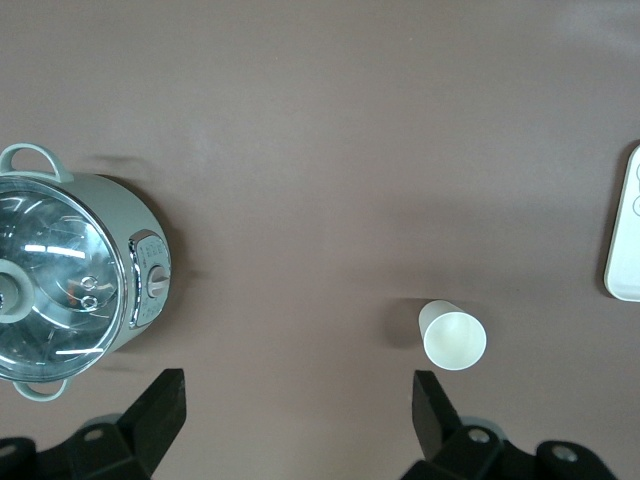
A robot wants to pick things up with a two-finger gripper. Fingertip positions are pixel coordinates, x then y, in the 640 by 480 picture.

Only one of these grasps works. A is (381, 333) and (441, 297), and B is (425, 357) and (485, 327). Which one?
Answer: B

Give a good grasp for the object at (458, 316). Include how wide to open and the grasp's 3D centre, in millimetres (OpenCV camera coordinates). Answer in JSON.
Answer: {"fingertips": [[419, 351], [477, 312]], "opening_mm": 90, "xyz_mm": [163, 114, 502]}

